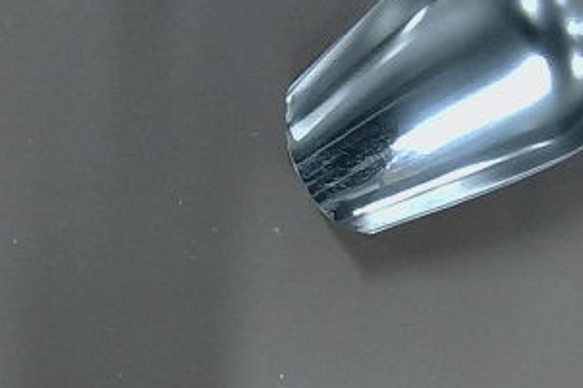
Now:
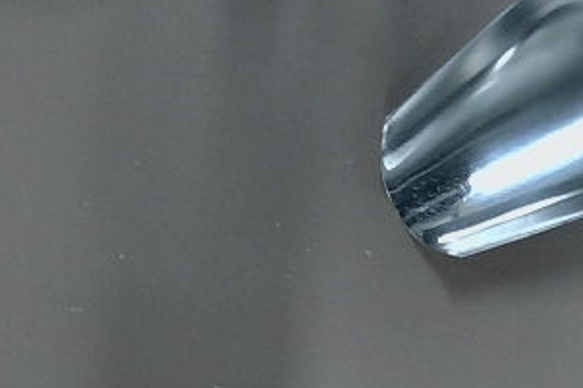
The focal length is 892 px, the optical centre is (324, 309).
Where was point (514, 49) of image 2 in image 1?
[424, 11]
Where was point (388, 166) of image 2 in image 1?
[296, 137]
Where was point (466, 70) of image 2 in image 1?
[374, 34]
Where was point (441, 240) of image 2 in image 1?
[352, 215]
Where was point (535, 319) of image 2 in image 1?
[451, 295]
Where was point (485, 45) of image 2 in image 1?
[393, 7]
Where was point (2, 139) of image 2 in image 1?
out of view
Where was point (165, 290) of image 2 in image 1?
[63, 274]
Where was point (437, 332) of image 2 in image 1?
[350, 312]
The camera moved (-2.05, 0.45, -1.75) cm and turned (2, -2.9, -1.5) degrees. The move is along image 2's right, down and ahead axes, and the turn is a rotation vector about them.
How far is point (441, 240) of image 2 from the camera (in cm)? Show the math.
Match in image 1: (352, 215)
Lens distortion: small
Without the rotation = (352, 215) rotated by (-2, 2.9, 1.5) degrees = (399, 248)
Disparity in x = 399 - 441 = -42 px
Pixels from centre = 399 - 324 = 75 px
Depth = (focal length * move right - pixels from centre * move ahead) / disparity = (892 * (-2.05) - 75 * (-1.75)) / (-42) = (-1828.6 - (-131.25)) / (-42) = -1697.35 / (-42) = 40.4 cm
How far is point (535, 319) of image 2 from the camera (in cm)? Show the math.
Match in image 1: (451, 295)
Lens distortion: small
Without the rotation = (451, 295) rotated by (-2, 2.9, 1.5) degrees = (497, 330)
Disparity in x = 497 - 535 = -38 px
Pixels from centre = 497 - 324 = 173 px
Depth = (focal length * move right - pixels from centre * move ahead) / disparity = (892 * (-2.05) - 173 * (-1.75)) / (-38) = (-1828.6 - (-302.75)) / (-38) = -1525.85 / (-38) = 40.2 cm
